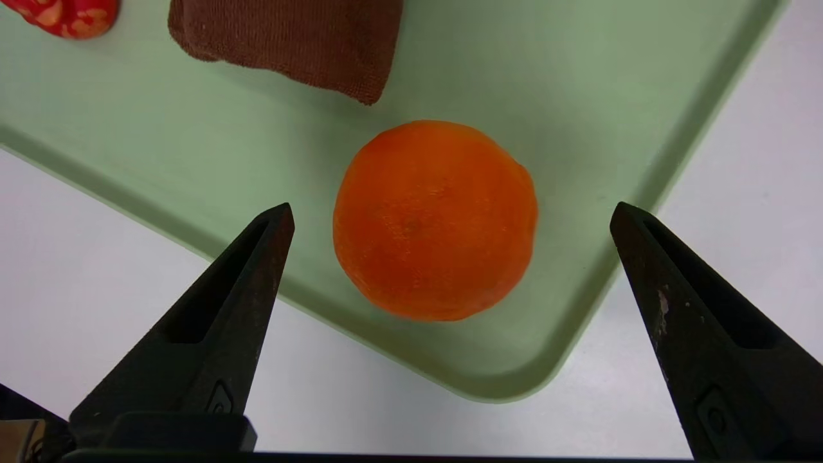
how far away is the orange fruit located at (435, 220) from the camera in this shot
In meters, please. 0.125 meters.
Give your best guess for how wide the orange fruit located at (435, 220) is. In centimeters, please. 6.7 centimeters.
